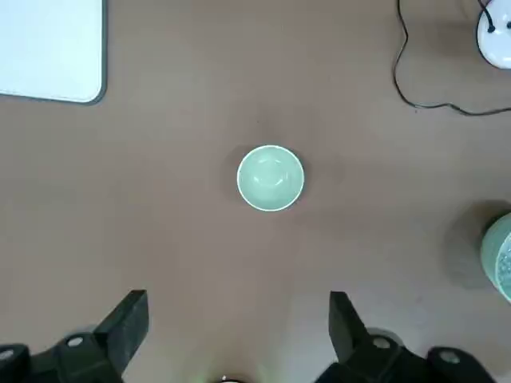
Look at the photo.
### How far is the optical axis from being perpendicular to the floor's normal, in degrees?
79°.

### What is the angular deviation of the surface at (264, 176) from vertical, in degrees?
87°.

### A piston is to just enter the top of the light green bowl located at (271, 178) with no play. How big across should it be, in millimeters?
112 millimetres.

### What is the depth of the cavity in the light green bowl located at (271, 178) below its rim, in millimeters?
35 millimetres.

